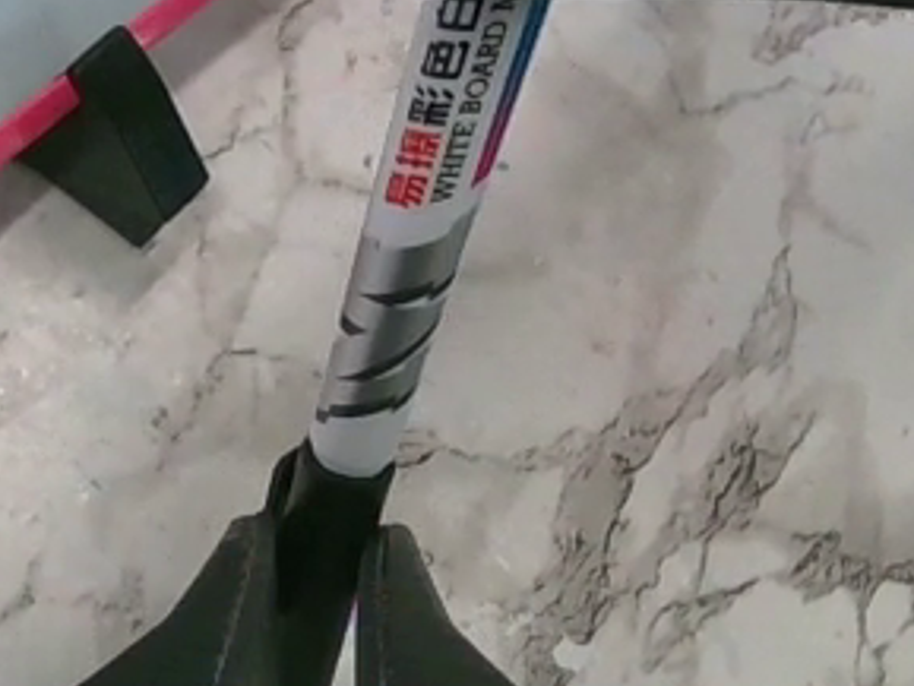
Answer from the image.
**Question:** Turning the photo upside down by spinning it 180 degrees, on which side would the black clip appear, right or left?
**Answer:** Right.

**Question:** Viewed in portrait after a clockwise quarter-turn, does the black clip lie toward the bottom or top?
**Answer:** Top.

